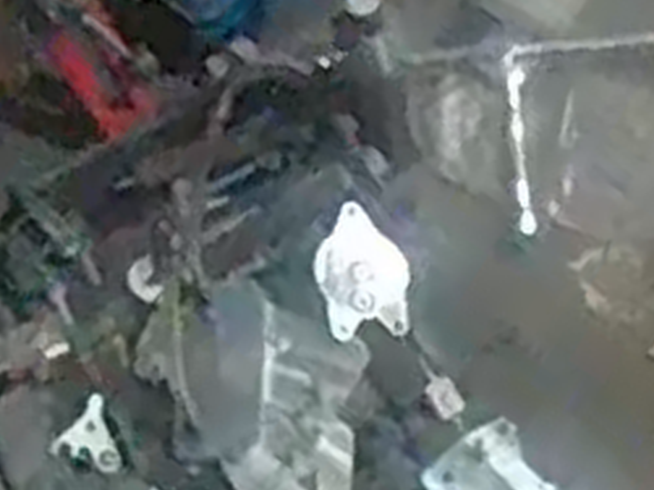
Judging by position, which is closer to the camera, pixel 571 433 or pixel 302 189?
pixel 571 433

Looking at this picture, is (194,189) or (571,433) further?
(194,189)

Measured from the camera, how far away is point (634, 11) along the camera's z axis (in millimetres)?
1672

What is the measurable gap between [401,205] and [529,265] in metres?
0.137

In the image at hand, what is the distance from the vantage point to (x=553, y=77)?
5.364 feet

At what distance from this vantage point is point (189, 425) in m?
1.434

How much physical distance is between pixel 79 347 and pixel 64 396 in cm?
4.9

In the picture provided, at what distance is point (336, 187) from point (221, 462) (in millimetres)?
298

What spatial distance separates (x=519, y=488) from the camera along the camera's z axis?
1350 millimetres

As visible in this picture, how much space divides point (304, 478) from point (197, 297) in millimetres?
187

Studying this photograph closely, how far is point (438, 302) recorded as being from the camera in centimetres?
148.1

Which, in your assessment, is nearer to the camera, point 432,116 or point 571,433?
point 571,433

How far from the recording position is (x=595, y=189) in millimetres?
1577

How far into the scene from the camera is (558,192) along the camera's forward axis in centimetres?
157.7

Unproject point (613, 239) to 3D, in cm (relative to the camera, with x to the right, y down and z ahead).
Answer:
(28.0, -0.5, 155.0)

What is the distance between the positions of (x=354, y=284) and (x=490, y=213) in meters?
0.185

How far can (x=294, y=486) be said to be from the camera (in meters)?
1.392

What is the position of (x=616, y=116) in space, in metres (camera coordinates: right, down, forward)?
(0.295, -0.131, 1.611)

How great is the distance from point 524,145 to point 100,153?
42.5 centimetres

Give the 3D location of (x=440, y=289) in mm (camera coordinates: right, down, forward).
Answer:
(107, 42, 1495)

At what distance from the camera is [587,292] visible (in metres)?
1.515
